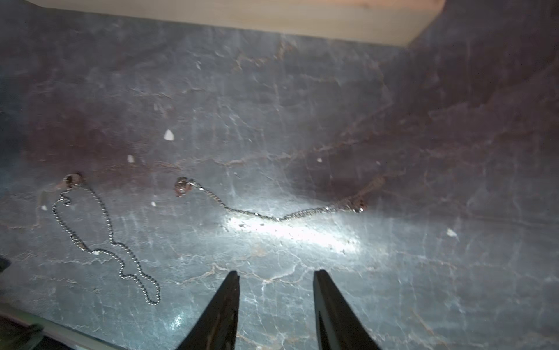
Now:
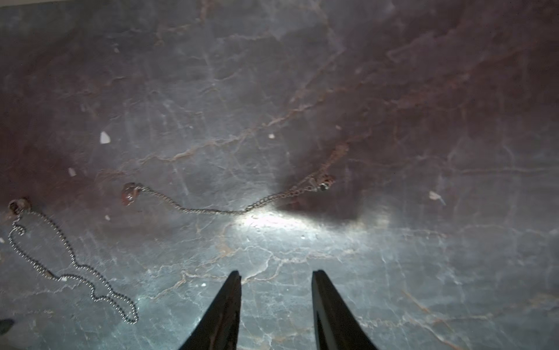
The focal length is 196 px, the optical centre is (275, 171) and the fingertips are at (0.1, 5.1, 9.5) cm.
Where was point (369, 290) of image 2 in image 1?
[382, 306]
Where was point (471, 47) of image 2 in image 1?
[496, 120]
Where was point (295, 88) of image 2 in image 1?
[347, 125]
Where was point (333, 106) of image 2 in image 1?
[377, 145]
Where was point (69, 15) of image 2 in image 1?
[164, 31]
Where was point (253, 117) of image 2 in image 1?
[306, 142]
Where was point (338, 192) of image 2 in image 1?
[369, 216]
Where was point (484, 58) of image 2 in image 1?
[505, 130]
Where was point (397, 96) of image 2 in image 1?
[431, 147]
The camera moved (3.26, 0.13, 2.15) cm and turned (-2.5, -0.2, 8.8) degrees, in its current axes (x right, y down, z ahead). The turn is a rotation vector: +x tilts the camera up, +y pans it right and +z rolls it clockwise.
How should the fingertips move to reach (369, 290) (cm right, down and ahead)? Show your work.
Same point in image 1: (382, 306)
Lens distortion: small
Corrected for the turn = (382, 306) rotated by (2.5, 0.2, -8.8) degrees = (398, 277)
Parallax in x = 398 − 369 = 29 px
Pixels from centre = 398 − 275 = 123 px
Depth = (focal length × move right − pixels from centre × move ahead) / parallax = (196 × 3.26 − 123 × 2.15) / 29 = (638.96 − 264.45) / 29 = 374.51 / 29 = 12.9 cm
Right of the camera ≈ 6.1 cm
Down from the camera ≈ 7.3 cm
Offset = (right, down, depth) − fingertips = (6.1, 7.3, 12.9) − (0.1, 5.1, 9.5) = (6.0, 2.2, 3.4) cm
Between the fingers? no
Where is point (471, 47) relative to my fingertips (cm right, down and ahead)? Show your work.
Same point in image 1: (496, 120)
Lens distortion: small, but non-square pixels can throw off triangulation
Depth ≈ 9.0 cm
Right of the camera ≈ 9.0 cm
Down from the camera ≈ -5.3 cm
Offset = (right, down, depth) − fingertips = (9.0, -5.3, 9.0) − (0.1, 5.1, 9.5) = (8.9, -10.4, -0.5) cm
Between the fingers? no
